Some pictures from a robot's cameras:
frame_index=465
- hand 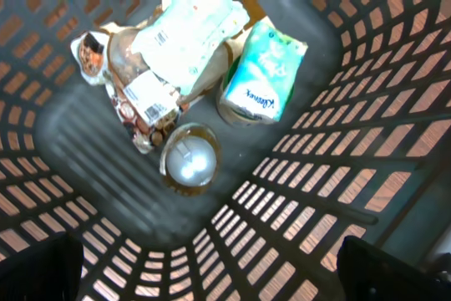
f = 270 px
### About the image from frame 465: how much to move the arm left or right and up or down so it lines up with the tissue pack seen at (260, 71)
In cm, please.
I'd say 4.5 cm right and 3.2 cm up.

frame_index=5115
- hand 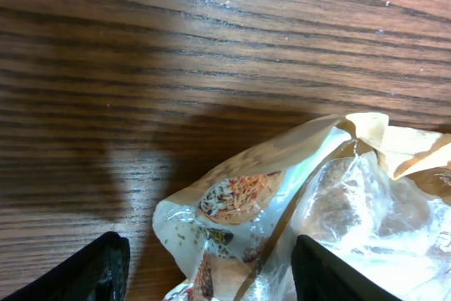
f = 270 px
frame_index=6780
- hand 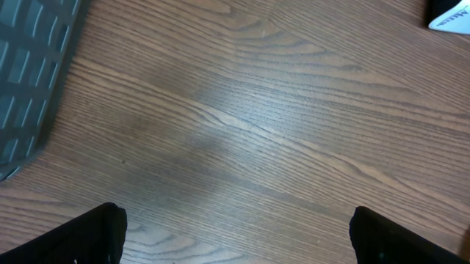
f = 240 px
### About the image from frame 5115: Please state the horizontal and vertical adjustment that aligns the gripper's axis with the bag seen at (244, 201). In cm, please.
Shift 1.2 cm right and 2.1 cm up.

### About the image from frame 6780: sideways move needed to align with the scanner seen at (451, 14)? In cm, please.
For the scanner seen at (451, 14): 26.4 cm right.

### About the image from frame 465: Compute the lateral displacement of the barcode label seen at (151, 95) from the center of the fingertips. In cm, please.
Should be 5.9 cm left.

